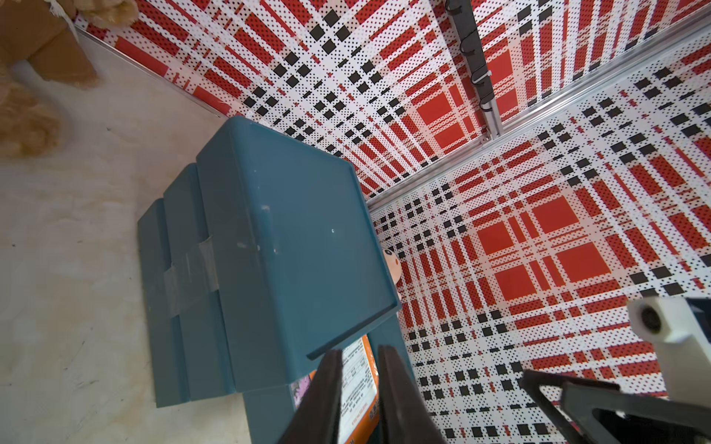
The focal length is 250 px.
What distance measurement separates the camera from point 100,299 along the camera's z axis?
10.46 inches

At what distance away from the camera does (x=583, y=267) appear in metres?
0.55

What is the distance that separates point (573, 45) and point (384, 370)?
750mm

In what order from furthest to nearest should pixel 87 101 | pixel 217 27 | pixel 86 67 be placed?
pixel 217 27
pixel 87 101
pixel 86 67

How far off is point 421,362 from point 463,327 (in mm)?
151

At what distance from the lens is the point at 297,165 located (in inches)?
10.16

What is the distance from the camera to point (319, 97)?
55.3cm

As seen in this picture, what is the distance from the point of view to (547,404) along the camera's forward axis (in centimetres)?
21.8

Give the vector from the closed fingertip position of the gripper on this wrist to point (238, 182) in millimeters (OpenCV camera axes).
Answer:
(-97, -79, 108)

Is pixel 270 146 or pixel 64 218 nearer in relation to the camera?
pixel 270 146

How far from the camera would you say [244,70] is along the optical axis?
0.48 metres

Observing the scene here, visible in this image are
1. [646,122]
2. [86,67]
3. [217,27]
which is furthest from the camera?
[646,122]

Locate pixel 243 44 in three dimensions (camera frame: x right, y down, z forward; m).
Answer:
(-0.201, -0.291, 0.440)

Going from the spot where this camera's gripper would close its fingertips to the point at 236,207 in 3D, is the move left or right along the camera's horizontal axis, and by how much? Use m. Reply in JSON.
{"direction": "left", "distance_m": 0.099}

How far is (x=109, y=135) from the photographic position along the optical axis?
33.1cm

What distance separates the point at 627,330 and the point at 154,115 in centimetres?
93.3

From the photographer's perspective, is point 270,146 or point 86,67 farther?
point 86,67

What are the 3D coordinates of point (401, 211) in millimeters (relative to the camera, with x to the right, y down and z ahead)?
(156, -24, 856)

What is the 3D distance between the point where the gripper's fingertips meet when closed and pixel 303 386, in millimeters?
134

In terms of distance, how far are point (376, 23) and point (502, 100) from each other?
0.38 m

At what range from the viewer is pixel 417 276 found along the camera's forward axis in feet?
2.52

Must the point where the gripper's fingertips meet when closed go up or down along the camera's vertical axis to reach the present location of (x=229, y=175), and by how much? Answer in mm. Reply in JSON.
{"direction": "up", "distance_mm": 85}

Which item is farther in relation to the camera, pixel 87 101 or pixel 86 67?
pixel 87 101

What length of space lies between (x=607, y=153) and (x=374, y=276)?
0.66m

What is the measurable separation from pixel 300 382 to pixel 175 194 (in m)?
0.21

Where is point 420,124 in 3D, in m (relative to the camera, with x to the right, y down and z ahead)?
(0.169, -0.235, 0.657)

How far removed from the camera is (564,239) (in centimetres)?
58.2
